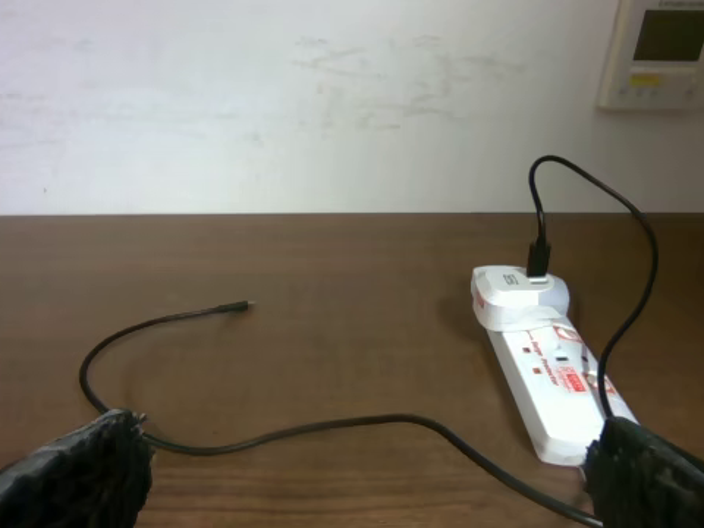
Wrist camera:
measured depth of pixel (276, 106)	0.56 m
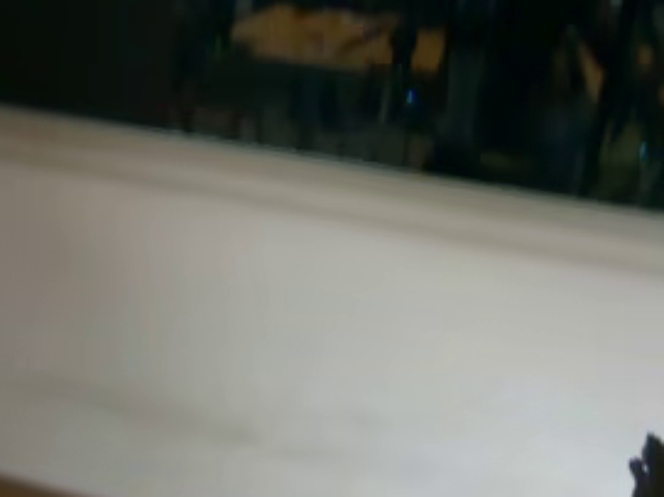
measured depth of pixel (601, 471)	0.69 m
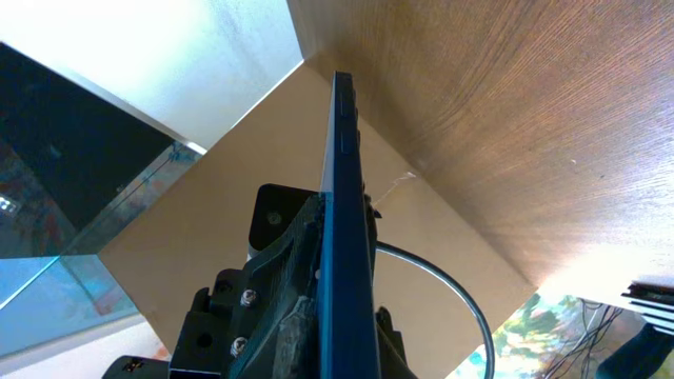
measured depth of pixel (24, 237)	0.85 m
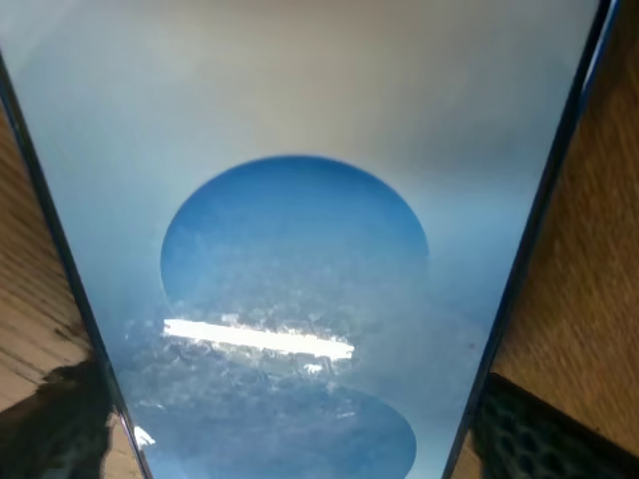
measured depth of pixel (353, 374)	0.08 m
